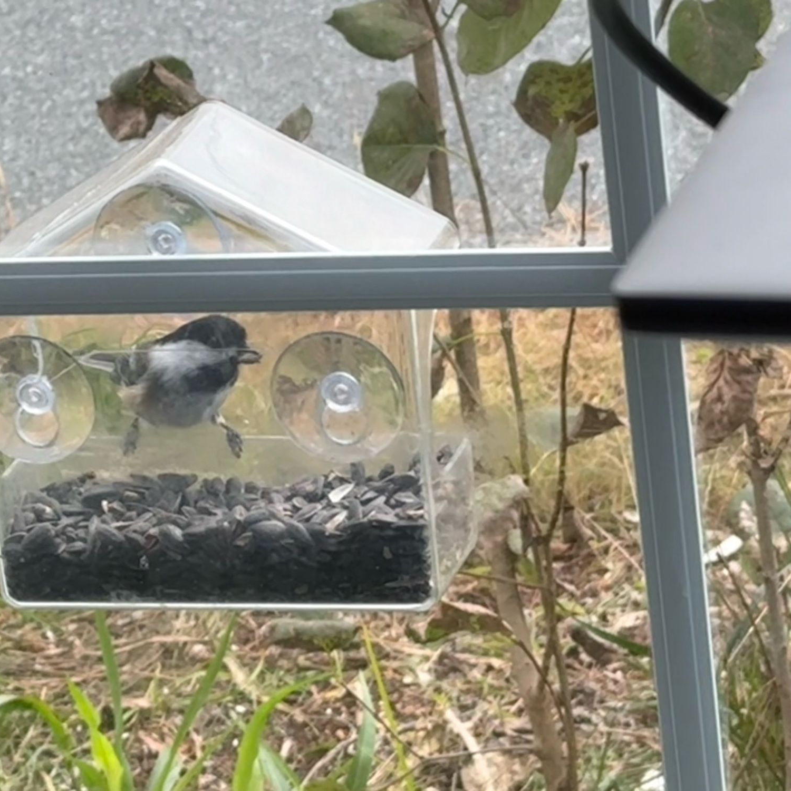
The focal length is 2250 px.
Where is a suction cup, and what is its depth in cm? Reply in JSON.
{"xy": [157, 224], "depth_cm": 79.0}
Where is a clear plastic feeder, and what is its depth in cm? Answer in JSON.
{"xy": [217, 402], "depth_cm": 78.6}
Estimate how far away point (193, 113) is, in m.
0.79
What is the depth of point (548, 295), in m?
0.77
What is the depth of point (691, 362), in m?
0.77
